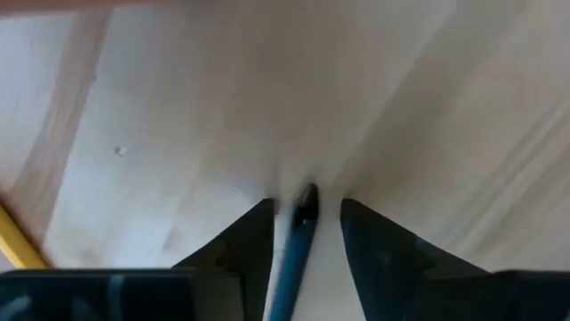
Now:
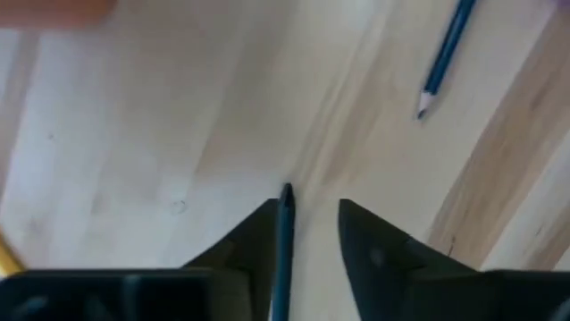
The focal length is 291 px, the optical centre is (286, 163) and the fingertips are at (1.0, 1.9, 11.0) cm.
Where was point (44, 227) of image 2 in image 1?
[102, 258]
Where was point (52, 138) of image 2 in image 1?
[119, 152]
